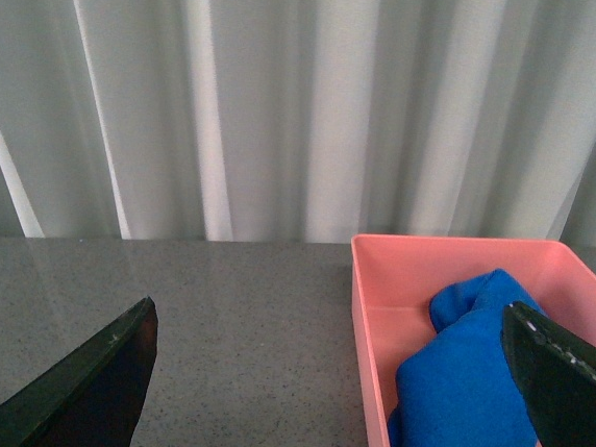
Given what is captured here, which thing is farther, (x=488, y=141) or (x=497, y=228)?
(x=497, y=228)

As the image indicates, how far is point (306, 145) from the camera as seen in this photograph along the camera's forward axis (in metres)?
0.61

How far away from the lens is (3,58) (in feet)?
1.74

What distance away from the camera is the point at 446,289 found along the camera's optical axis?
50.2 centimetres

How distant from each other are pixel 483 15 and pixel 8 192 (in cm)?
74.3

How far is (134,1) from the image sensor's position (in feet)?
1.66

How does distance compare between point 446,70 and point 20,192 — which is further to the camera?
point 20,192

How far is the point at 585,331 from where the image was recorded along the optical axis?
17.48 inches

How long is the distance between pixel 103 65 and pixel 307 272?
1.286 feet

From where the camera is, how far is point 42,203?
0.64m

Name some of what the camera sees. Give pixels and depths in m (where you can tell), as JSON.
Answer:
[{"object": "grey desktop", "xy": [236, 328], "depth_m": 0.506}, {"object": "pink bin", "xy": [366, 328], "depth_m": 0.364}, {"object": "blue towel", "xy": [465, 380]}]

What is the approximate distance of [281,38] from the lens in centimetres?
53.7

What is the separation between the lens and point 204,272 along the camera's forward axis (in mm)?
605

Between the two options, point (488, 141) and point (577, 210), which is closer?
point (488, 141)

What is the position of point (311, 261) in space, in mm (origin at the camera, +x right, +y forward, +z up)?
(20, 636, -57)

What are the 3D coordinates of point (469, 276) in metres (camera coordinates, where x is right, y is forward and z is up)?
(0.211, 0.515, -0.065)

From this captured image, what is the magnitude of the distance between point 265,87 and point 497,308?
0.39m

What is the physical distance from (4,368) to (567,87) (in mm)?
761
